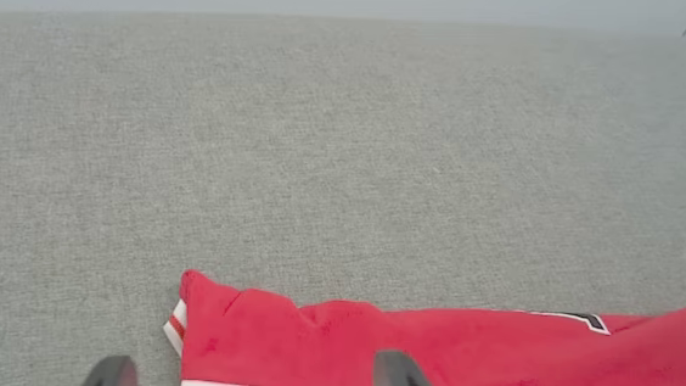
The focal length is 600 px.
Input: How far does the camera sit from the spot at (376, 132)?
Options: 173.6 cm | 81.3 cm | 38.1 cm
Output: 38.1 cm
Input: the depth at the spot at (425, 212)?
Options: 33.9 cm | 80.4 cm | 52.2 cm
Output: 33.9 cm
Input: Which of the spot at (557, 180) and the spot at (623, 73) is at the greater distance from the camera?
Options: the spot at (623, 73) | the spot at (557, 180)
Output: the spot at (623, 73)
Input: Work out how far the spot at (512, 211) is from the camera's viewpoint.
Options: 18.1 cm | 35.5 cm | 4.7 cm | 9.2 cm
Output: 35.5 cm
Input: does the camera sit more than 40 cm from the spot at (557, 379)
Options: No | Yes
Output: No
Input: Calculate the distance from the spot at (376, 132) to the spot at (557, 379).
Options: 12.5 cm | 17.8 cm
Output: 17.8 cm
